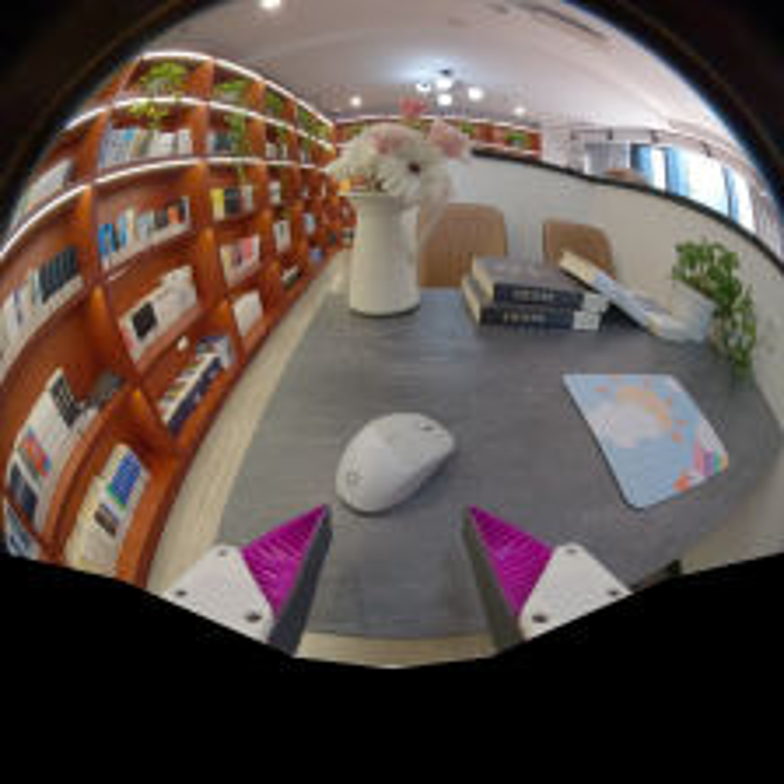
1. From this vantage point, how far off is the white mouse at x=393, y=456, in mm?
224 millimeters.
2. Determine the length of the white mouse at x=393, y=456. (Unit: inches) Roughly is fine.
4 inches.
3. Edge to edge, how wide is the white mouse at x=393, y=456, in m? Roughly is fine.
0.06 meters.
